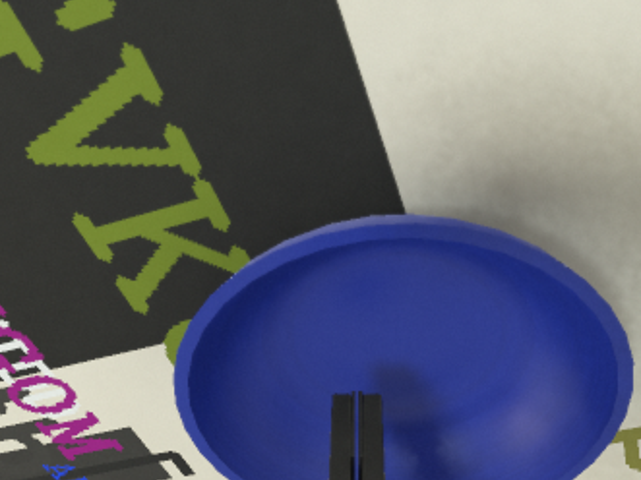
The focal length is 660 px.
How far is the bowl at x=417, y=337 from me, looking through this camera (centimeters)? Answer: approx. 15.5 cm
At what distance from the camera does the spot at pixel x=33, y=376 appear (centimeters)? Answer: approx. 17.6 cm
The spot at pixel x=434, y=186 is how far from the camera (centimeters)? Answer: approx. 13.5 cm
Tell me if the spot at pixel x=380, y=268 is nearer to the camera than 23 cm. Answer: yes
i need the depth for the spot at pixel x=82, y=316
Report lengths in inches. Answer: approx. 6.4 in
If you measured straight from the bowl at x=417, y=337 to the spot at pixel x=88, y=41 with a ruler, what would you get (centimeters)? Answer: approx. 9.2 cm
